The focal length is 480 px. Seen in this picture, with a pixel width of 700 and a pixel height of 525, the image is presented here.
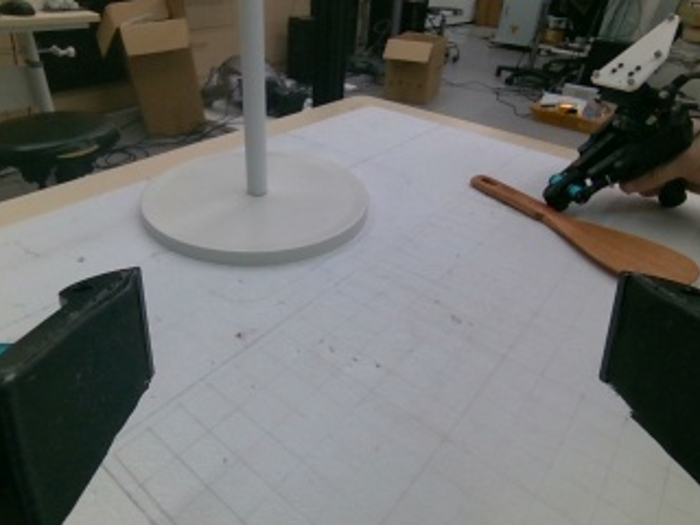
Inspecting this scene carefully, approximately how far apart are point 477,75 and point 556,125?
3.500 feet

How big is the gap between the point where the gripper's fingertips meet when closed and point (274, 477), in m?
0.151

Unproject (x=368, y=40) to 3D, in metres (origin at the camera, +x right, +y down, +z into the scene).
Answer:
(0.134, -1.664, 3.559)

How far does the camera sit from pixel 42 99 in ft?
5.676

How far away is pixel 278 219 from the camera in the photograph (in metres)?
0.406

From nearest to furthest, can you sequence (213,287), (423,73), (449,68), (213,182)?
(213,287) < (213,182) < (423,73) < (449,68)

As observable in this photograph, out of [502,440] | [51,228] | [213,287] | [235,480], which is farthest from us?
[51,228]

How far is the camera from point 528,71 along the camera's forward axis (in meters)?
3.468

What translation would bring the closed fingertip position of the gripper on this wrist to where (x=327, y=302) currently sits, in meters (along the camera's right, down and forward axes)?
(-0.021, 0.021, 0.222)

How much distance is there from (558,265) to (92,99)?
241.8 cm

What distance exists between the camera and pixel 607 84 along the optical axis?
0.432 metres

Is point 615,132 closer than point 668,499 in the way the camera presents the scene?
No

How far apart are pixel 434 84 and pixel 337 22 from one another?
1.637m

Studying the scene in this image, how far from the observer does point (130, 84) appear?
214.9 centimetres

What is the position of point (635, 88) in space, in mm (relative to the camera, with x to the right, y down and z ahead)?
(238, -146, 406)

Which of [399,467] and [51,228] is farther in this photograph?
[51,228]

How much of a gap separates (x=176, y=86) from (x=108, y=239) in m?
2.051

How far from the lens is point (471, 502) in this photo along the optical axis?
0.223m

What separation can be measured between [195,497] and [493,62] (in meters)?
4.293

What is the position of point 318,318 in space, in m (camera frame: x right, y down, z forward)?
(-0.022, 0.038, 0.322)

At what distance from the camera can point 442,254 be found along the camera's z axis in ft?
1.321

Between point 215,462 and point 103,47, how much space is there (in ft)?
7.933

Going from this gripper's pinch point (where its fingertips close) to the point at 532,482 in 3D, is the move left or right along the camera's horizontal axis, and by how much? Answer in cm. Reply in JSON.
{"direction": "right", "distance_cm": 8.5}

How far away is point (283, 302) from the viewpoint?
33.2cm

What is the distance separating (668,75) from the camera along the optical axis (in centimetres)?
40.5

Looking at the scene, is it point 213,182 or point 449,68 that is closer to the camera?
point 213,182

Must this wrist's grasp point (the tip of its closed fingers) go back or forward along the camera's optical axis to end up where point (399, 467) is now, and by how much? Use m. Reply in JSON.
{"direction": "forward", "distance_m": 0.120}
